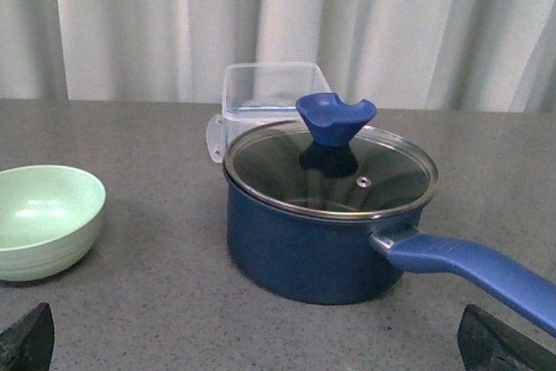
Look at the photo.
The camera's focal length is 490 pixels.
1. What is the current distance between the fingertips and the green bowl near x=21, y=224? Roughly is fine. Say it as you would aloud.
Forty centimetres
